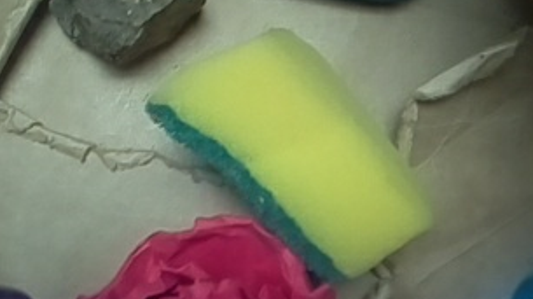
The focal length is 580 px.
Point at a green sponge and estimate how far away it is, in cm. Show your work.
Location: (268, 114)
Edge pixels: (207, 58), (397, 248)
Apparent size = sqrt((397 - 207)**2 + (248 - 58)**2) = 269 px
Actual size ~ 5.7 cm
Depth = focal length * actual size / apparent size = 580 * 5.7 / 269 = 12.3 cm
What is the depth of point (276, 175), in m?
0.119
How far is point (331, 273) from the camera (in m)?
0.124
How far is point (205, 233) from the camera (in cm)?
12.4
